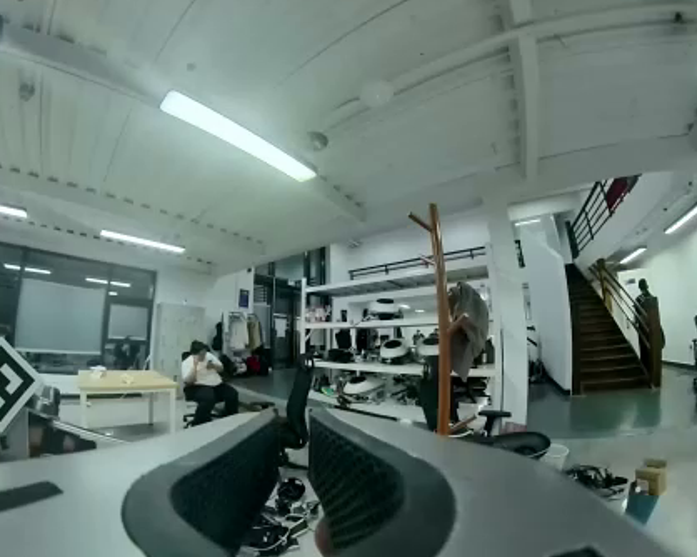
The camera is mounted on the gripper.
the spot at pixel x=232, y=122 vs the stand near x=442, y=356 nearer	stand near x=442, y=356
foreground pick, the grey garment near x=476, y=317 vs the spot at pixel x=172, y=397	grey garment near x=476, y=317
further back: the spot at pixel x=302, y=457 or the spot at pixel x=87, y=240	spot at pixel x=87, y=240
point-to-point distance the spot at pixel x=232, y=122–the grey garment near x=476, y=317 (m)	1.55
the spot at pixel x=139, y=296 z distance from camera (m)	3.94
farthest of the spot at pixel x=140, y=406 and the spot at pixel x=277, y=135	spot at pixel x=140, y=406
